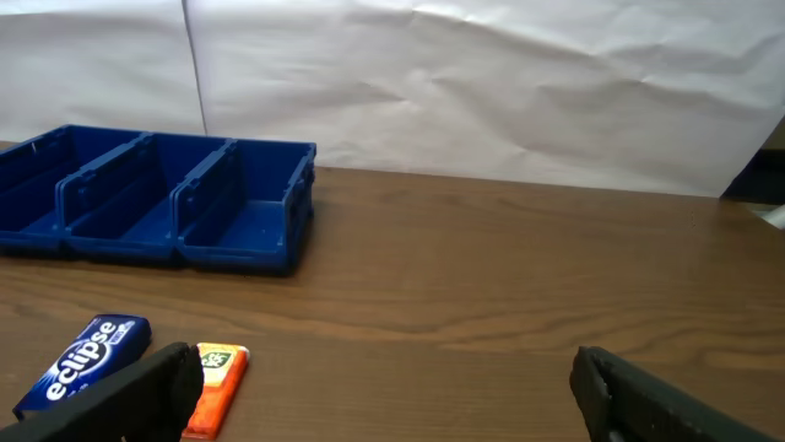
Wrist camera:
> The gripper should point straight at the orange box @ column 225, row 357. How far must it move in each in-plane direction, in m? Just the number. Count left and up as positive.
0.117, -0.138
> Before approaching the blue pack @ column 107, row 348, how far must I move horizontally and vertically to be lined up, in m? Just the number. Use signs: + is left and up.
0.192, -0.125
